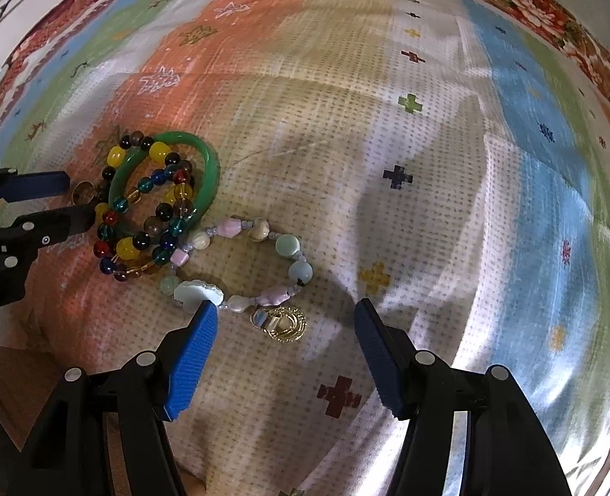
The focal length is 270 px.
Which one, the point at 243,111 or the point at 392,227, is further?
the point at 243,111

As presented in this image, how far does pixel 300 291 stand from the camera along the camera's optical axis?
4.72 inches

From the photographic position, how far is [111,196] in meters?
0.132

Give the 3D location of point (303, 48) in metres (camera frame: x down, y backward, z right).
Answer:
(-0.153, -0.166, 0.001)

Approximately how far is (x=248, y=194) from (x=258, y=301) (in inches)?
2.15

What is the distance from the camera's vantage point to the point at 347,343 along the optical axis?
0.114 metres

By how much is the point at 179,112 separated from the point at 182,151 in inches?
1.45

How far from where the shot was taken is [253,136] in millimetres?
143

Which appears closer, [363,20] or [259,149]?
[259,149]

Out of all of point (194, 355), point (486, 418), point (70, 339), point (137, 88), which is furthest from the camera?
point (137, 88)

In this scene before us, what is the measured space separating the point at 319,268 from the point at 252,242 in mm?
34

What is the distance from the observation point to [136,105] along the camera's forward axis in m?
0.156

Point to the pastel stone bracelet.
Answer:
[247,260]

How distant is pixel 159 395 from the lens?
0.060 m

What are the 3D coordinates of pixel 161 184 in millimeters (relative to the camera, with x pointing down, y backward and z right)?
(-35, -132, -80)

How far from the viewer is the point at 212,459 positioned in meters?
0.095

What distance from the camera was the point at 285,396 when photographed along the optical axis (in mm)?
108

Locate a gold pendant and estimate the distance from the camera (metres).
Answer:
(285, 324), 0.117 metres

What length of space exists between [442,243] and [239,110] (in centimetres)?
14.0
